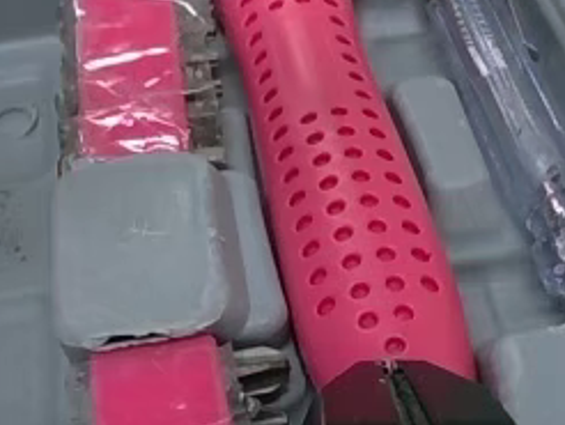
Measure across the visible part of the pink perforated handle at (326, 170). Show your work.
True size ~ 2.1 cm
Opposite edges: (262, 186), (405, 151)
Size in the image = sqrt((405 - 262)**2 + (186 - 151)**2) = 147 px
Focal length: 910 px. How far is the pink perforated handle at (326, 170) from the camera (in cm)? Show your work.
Distance from the camera = focal length * true size / size in the image = 910 * 2.1 / 147 = 13.0 cm
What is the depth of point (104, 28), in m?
0.14
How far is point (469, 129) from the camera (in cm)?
13.4
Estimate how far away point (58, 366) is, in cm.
12.5
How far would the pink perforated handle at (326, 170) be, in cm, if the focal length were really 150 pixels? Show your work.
Distance from the camera = focal length * true size / size in the image = 150 * 2.1 / 147 = 2.1 cm
